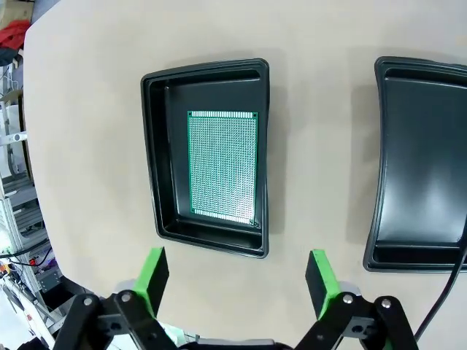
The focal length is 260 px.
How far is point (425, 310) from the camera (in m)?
0.227
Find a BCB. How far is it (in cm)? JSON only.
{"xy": [222, 165], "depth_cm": 27.8}
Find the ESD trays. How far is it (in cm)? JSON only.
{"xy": [154, 168], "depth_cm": 28.3}
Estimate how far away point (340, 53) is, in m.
0.204
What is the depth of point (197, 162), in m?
0.289
